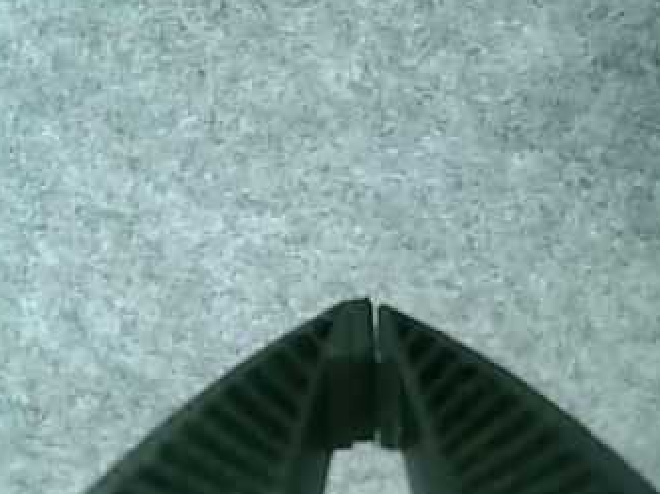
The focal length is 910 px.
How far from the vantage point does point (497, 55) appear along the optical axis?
216 mm

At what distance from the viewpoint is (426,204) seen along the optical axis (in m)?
0.228

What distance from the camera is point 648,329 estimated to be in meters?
0.217

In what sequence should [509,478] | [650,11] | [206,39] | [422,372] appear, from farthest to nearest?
[206,39]
[650,11]
[422,372]
[509,478]

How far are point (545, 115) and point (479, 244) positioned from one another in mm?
36

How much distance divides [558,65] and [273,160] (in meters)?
0.077

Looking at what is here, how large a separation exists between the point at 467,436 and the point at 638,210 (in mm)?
127

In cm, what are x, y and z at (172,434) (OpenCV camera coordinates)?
(-1.7, 2.1, 10.5)

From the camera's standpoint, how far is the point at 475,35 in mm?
217

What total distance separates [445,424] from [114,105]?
169 mm

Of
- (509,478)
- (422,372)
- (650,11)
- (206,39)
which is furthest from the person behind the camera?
(206,39)

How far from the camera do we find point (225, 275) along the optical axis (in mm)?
248

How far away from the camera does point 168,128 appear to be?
246 millimetres

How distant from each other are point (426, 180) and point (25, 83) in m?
0.113

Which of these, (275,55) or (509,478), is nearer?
(509,478)

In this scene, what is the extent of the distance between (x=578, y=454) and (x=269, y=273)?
15.3 cm

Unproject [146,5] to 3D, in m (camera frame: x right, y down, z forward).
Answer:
(-0.048, -0.064, 0.241)

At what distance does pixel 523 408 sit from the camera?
10.7 cm

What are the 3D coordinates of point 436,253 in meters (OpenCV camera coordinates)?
(0.027, 0.002, 0.230)

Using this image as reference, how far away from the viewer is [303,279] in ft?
0.794

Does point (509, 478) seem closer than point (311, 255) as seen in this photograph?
Yes

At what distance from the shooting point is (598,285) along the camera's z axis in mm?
219

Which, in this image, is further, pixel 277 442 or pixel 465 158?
pixel 465 158
